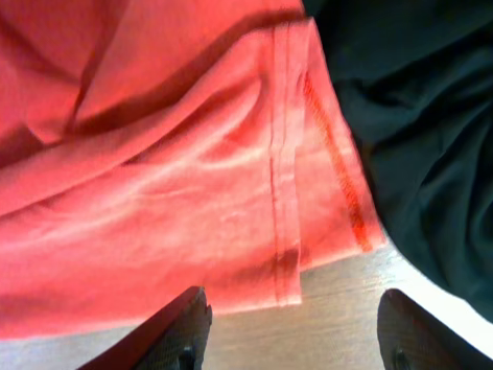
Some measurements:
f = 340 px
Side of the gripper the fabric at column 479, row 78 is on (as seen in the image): right
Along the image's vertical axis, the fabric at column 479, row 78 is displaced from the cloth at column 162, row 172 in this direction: up.
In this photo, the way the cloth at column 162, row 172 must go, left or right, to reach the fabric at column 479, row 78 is right.
